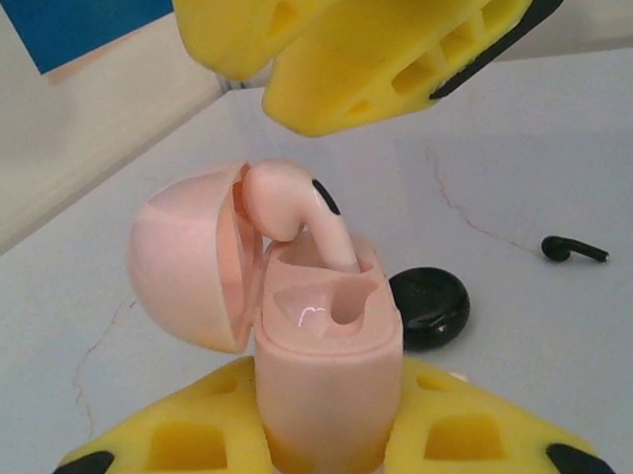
[request] Would a person carrying the lid over to the pink charging case @ [328, 328] have to move it toward the right or the left side of the photo?
[a] right
[b] left
[reply] a
[request] Someone wants to drag the black earbud @ [558, 248] to the small pink earbud @ [284, 199]. Do they drag it right or left in the picture?
[a] left
[b] right
[reply] a
[request] Relative to the camera, is the black earbud @ [558, 248] closer or farther than the small pink earbud @ [284, 199]?
[a] closer
[b] farther
[reply] b
[request] Determine if the black disc sits right or left of the small pink earbud @ [284, 199] in the picture.
[a] right
[b] left
[reply] a
[request] Tell me whether the lid needs to go down or up in the image to reach the pink charging case @ [328, 328].
[a] down
[b] up
[reply] a
[request] would the small pink earbud @ [284, 199] travel farther from the camera or closer to it on its way to the black disc?
[a] farther
[b] closer
[reply] a
